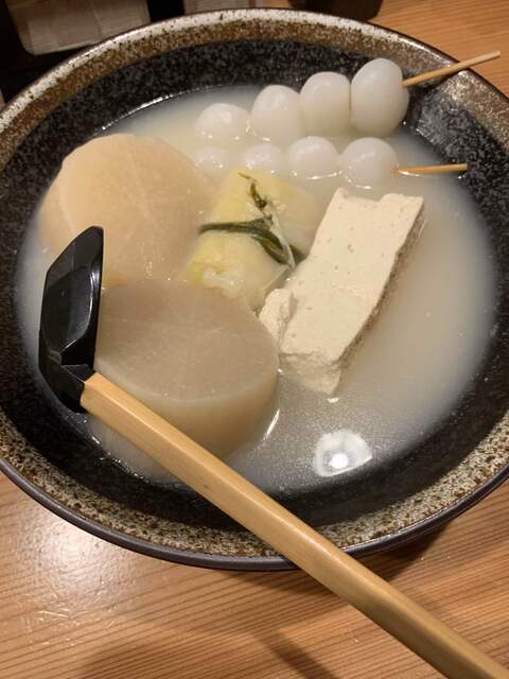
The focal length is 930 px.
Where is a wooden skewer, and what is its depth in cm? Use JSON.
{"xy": [450, 69], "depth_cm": 38.2}
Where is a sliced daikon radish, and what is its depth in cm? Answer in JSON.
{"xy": [189, 359], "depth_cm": 31.2}
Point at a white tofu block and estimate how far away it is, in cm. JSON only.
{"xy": [343, 284], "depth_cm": 34.4}
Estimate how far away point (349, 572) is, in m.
0.255
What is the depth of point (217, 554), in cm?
28.1
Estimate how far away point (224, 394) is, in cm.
30.6
